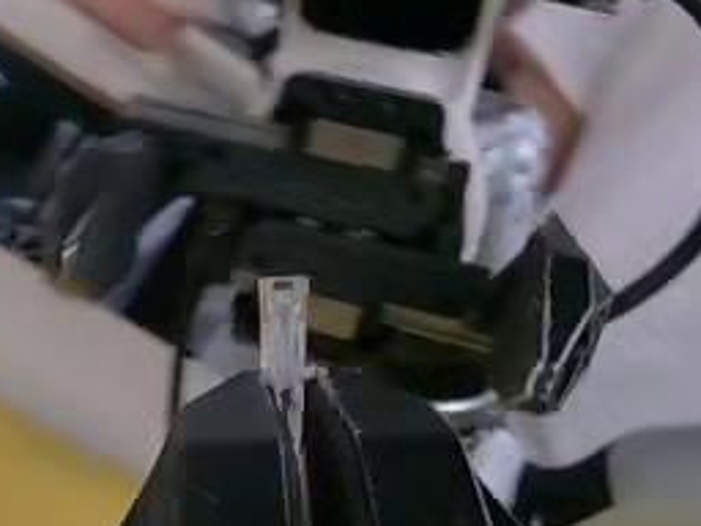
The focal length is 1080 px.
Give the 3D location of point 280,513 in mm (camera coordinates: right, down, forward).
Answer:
(-5, 16, 68)

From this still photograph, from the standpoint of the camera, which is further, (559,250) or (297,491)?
(559,250)

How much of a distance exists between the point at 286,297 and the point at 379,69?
0.15 m

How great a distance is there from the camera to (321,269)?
220mm

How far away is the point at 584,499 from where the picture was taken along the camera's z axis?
389 millimetres

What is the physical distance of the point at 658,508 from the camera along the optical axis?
0.38 m

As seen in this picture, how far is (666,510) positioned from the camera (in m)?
0.38

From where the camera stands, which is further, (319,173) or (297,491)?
(319,173)

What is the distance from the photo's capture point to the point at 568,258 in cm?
19.9

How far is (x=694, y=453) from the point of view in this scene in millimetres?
384

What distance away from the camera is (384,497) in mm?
72

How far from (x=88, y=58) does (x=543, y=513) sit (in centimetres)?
87.9

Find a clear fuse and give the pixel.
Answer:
(283, 316)

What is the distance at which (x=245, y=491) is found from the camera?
69 mm

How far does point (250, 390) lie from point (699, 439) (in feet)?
1.10

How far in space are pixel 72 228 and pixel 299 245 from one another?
46mm

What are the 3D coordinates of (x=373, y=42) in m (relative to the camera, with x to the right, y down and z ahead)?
(0.004, -0.049, 0.245)
